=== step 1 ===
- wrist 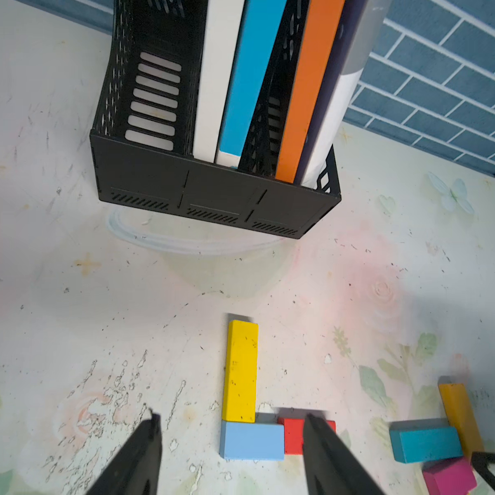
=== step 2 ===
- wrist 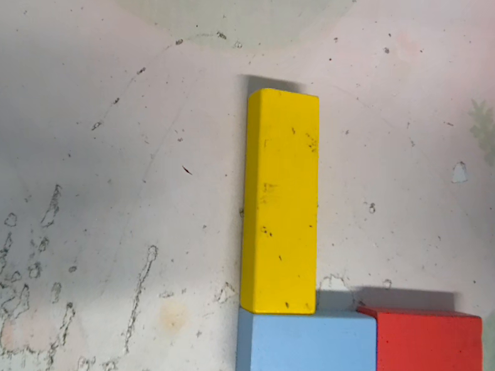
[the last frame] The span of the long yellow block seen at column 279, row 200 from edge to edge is 33 millimeters.
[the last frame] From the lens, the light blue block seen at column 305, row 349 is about 177 millimeters away.
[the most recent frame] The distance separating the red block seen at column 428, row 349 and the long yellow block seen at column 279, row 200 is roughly 97 millimeters.
